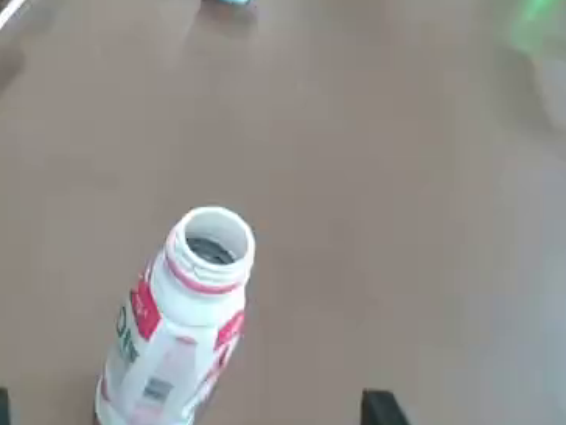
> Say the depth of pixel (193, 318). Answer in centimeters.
27.8 cm
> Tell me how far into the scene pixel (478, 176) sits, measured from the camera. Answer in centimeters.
70.9 cm
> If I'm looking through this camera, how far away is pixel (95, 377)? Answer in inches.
16.1 in
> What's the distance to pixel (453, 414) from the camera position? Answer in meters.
0.493 m
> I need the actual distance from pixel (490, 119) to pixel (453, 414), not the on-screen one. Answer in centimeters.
43.4 cm
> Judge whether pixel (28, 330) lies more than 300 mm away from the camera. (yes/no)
yes
